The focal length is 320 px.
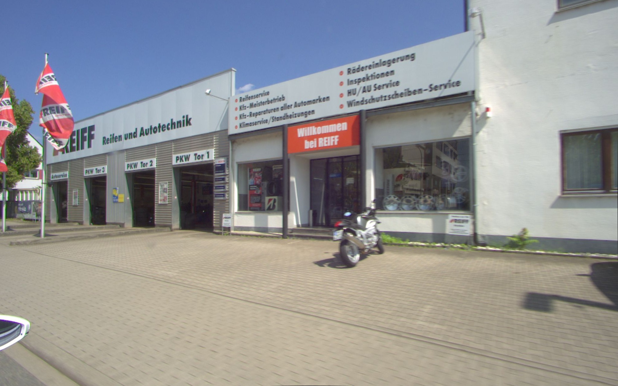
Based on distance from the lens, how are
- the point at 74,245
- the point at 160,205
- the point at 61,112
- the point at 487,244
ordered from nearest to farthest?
the point at 487,244 < the point at 74,245 < the point at 61,112 < the point at 160,205

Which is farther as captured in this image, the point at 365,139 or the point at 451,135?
the point at 365,139

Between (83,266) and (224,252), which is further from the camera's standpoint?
(224,252)

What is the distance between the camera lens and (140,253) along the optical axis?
8.65m

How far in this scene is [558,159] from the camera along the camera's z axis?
7449 mm

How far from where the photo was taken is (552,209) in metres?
7.47

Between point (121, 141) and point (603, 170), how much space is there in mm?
20909

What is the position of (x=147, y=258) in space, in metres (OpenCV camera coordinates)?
(-4.06, 1.44, 7.92)

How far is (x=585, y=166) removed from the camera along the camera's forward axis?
24.5 ft

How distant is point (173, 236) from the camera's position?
40.0 feet

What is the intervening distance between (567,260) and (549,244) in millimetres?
948

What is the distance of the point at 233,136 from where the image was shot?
12912 millimetres

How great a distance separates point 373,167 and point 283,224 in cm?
388

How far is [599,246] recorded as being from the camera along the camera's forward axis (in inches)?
275

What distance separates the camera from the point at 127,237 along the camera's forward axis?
12.4 m

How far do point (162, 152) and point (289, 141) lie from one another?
833cm

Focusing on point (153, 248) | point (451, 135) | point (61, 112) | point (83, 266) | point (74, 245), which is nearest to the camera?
point (83, 266)

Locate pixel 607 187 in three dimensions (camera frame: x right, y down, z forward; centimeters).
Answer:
(662, -25, 703)

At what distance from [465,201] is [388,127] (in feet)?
10.0

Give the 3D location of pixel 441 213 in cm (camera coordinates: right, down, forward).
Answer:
(368, 39, 879)

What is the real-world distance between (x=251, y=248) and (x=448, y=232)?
5.55m

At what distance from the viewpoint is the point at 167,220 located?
15.6 meters

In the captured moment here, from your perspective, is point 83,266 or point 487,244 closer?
point 83,266
